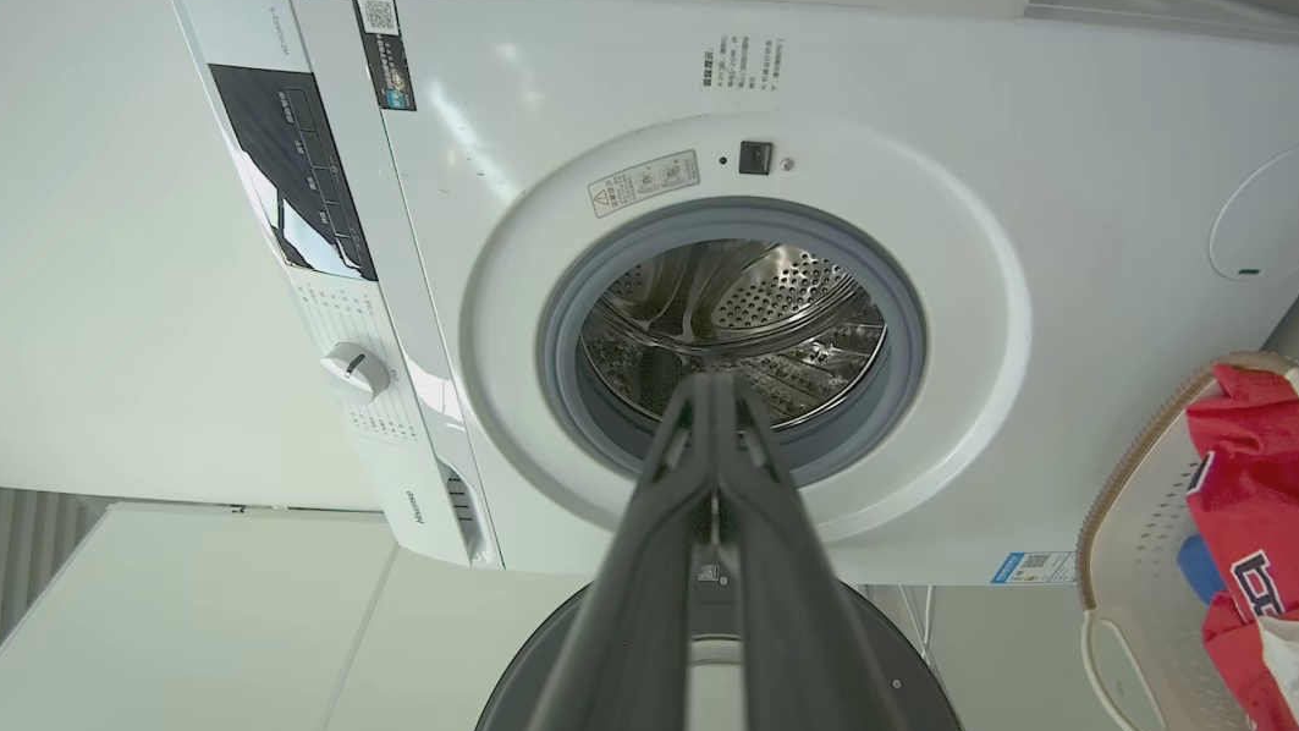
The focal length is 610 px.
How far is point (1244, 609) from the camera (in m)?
0.419
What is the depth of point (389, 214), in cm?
43.0
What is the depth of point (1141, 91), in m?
0.372
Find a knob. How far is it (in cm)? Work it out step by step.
Location: (354, 369)
Endpoints: (331, 350), (377, 396)
Apparent size = sqrt((377 - 331)^2 + (396 - 350)^2) = 65 px
Actual size ≈ 5.3 cm
Depth = focal length * actual size / apparent size = 610 * 5.3 / 65 = 49.7 cm
